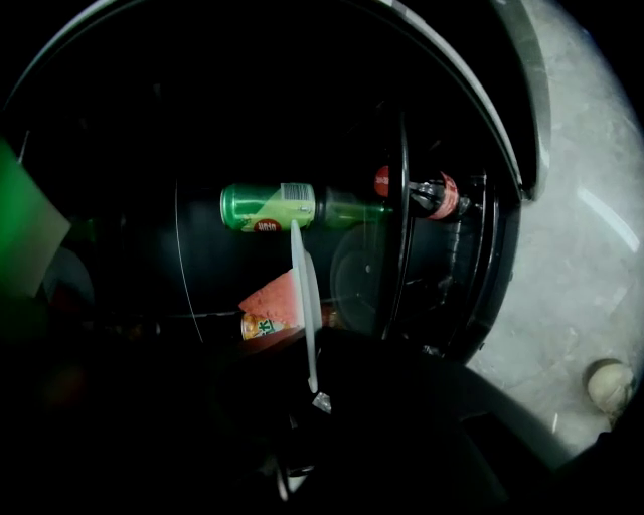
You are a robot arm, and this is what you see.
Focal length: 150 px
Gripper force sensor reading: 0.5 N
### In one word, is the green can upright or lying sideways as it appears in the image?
Sideways

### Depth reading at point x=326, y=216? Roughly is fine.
0.19 m

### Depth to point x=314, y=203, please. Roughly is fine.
0.18 m

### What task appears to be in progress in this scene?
The gripper appears to be reaching toward food and drink items inside a dark container.

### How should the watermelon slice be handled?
It should be grasped gently so that it is not crushed or dropped.

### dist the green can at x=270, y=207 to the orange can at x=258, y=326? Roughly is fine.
0.18 m

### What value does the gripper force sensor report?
0.5 N

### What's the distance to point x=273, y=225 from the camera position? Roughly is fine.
0.18 m

